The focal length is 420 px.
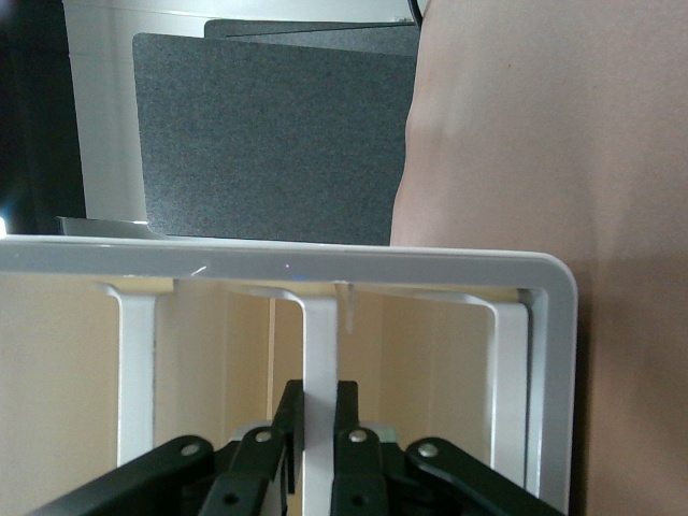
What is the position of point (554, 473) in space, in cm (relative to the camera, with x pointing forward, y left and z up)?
(14.8, -7.4, -7.6)

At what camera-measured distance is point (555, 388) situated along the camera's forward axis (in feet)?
0.484

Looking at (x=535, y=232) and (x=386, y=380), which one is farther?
(x=386, y=380)

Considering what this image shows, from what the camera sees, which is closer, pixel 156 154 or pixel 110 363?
pixel 110 363

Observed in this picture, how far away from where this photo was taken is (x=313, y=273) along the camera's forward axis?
13.8 cm

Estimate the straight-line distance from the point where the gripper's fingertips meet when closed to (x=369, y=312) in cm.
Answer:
7.4

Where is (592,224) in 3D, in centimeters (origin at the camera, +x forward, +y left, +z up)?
(15.1, -8.9, 1.4)

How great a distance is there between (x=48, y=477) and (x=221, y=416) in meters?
0.086

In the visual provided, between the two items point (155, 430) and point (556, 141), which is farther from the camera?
point (556, 141)

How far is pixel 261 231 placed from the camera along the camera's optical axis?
270.3cm

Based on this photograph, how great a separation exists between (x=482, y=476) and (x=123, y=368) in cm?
11.9

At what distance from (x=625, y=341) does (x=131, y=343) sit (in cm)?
16.3

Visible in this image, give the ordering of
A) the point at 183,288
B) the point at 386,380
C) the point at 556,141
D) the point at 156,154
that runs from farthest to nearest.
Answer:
the point at 156,154 > the point at 386,380 > the point at 556,141 > the point at 183,288

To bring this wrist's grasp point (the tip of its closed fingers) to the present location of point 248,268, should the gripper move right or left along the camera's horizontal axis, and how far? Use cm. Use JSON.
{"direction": "left", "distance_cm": 2.2}

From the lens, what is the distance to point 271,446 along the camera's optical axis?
4.47 inches

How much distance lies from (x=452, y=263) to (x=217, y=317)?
108 millimetres

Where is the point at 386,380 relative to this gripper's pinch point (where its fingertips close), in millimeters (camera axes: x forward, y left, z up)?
(64, -32, -2)

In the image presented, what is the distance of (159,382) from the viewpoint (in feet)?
0.480

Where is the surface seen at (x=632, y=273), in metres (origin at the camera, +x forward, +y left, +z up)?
(0.130, -0.090, -0.003)

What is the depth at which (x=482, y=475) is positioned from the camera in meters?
0.100

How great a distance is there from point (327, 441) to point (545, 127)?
6.41 inches

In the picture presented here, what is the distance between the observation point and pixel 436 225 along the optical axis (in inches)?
14.11

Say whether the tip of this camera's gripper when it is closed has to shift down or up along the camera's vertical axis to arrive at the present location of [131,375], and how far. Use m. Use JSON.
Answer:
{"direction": "up", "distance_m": 0.023}

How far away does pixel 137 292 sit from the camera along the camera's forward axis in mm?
142

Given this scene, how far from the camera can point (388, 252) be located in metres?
0.141

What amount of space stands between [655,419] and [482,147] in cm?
18.8

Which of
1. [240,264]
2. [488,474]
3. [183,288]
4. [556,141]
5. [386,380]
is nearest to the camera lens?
[488,474]
